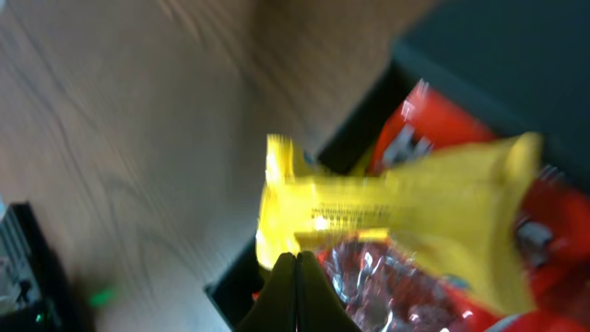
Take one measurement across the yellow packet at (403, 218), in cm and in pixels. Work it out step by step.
True size ≈ 9.9 cm
Edge pixels: (260, 213), (511, 223)
Size in pixels = √((511 - 260)² + (223 - 213)²) = 251 px
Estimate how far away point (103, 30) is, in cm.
40.5
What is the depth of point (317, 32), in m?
0.255
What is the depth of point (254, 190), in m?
0.275
